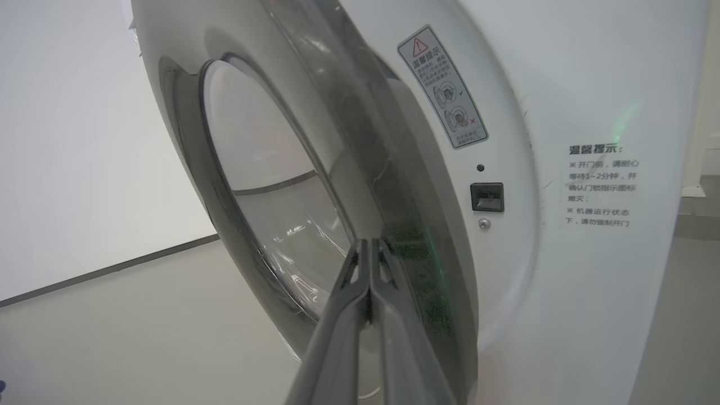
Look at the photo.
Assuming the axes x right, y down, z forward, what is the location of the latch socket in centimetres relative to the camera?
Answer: (8.7, -0.1, 18.5)
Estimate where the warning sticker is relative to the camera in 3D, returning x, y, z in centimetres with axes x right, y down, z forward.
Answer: (5.3, -7.1, 16.8)
